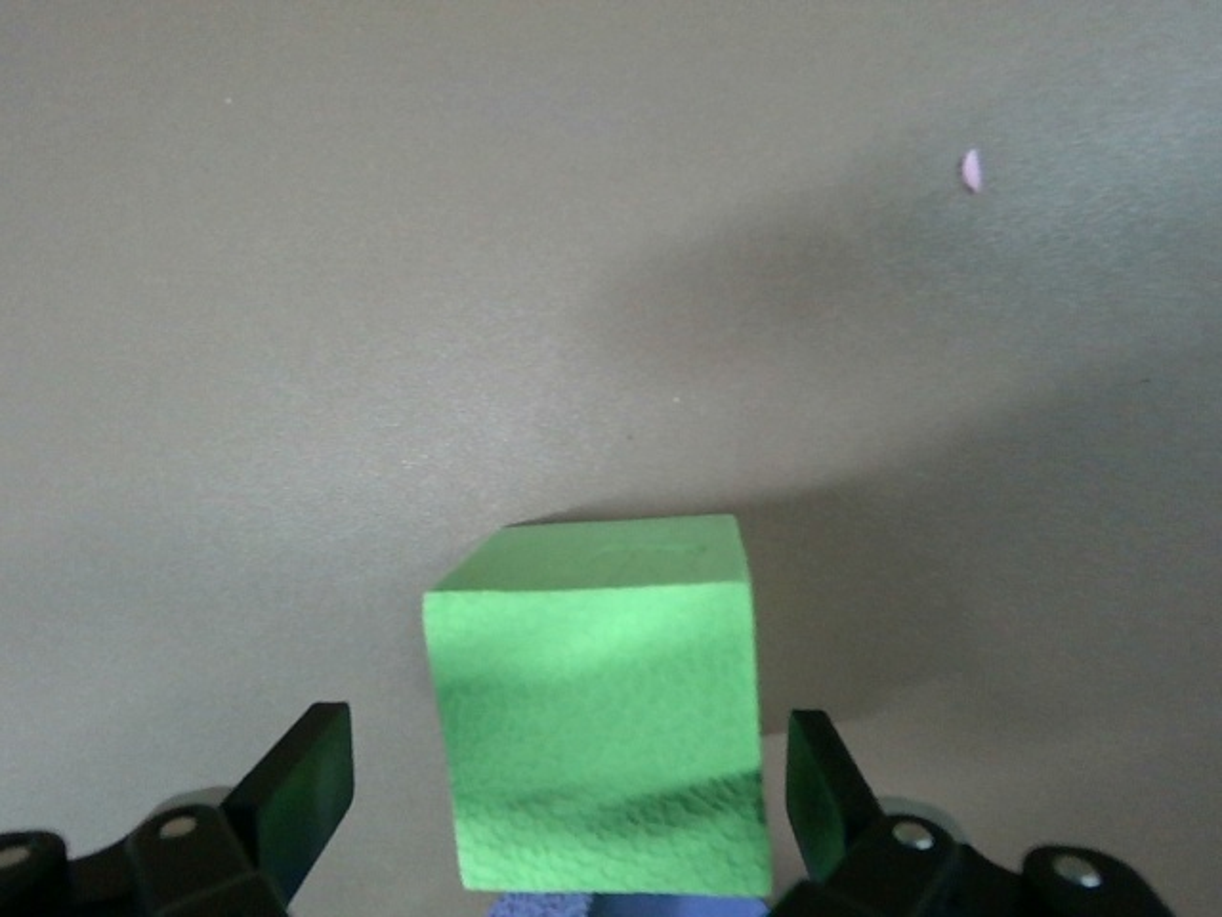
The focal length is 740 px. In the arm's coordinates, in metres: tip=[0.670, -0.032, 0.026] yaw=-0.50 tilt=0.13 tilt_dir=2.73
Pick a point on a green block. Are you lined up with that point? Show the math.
Green block: pixel (592, 644)
Going straight down, the gripper lands at: (570, 746)
Offset right in the picture: about 0.010 m
Offset up in the picture: about 0.033 m
Picture right, in the arm's axes = (cos(yaw), sin(yaw)) = (cos(-0.50), sin(-0.50)) = (0.878, -0.479)
Picture up, in the arm's axes = (-sin(yaw), cos(yaw)) = (0.479, 0.878)
Move = offset right * picture right + offset up * picture up = 0.010 * (0.878, -0.479) + 0.033 * (0.479, 0.878) = (0.025, 0.024) m
Target = tip + move = (0.670, -0.032) + (0.025, 0.024) = (0.695, -0.008) m
Length of the move = sqrt(0.025^2 + 0.024^2) = 0.035 m
Lined up (within 0.02 m)? 0.035 >= 0.02, so no
